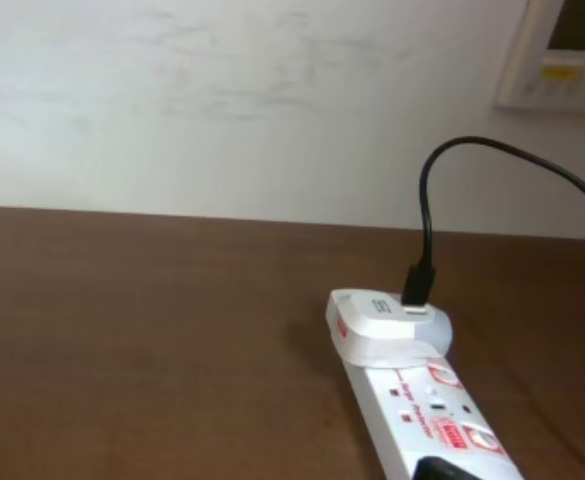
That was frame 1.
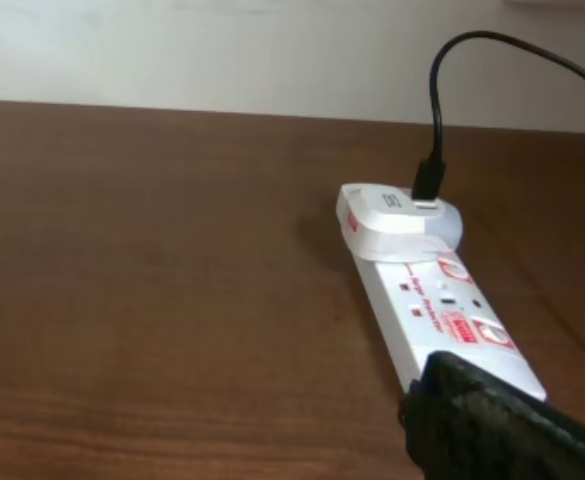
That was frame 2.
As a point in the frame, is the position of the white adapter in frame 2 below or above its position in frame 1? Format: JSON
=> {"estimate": "above"}
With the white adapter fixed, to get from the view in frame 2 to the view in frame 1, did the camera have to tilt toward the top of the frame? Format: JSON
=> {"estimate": "yes"}
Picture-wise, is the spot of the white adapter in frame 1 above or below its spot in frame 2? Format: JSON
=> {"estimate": "below"}
